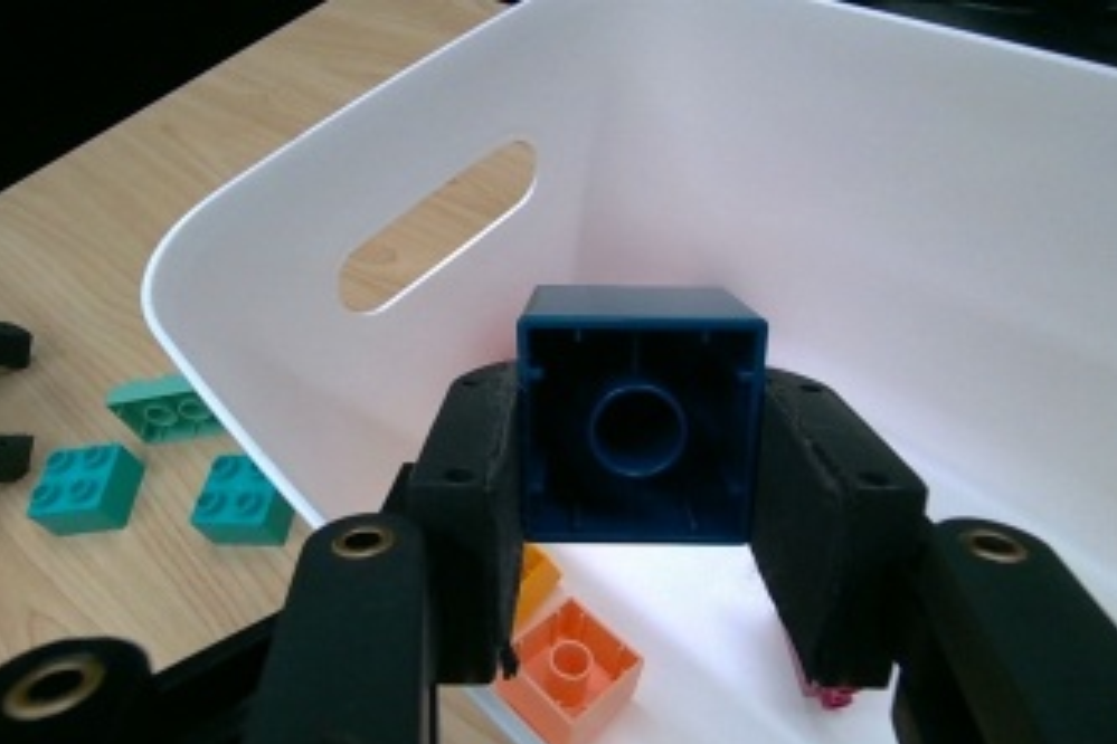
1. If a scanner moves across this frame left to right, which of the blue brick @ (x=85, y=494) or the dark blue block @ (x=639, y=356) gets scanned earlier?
the blue brick
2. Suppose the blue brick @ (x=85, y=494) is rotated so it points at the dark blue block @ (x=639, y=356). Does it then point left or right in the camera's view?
right
